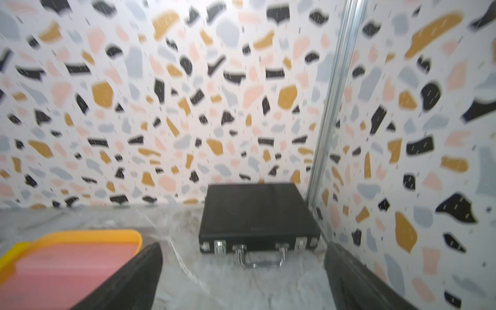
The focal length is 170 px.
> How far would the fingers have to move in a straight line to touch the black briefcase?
0.361 m.
